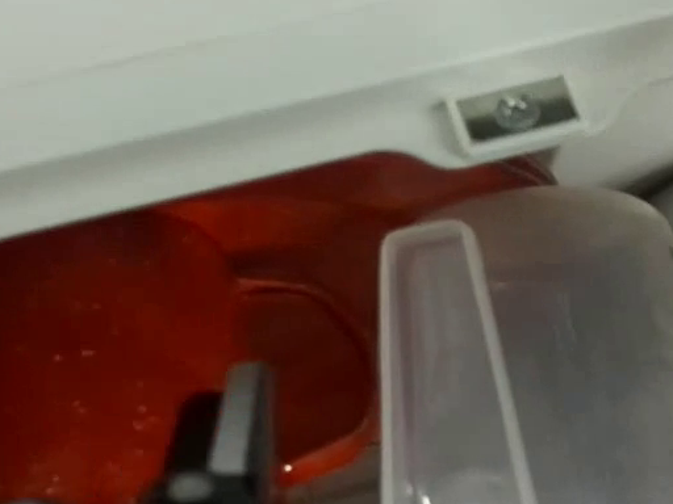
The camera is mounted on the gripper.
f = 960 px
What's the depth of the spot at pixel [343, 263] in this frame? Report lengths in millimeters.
Depth: 255 mm.
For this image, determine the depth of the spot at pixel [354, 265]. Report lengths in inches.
The camera is 10.0 in from the spot at pixel [354, 265].
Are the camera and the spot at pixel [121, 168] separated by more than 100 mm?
Yes.
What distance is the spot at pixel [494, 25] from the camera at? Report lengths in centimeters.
Around 15.9 cm.
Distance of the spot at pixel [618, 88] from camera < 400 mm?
Yes.
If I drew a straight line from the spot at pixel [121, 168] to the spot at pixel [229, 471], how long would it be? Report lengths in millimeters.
The distance is about 58 mm.
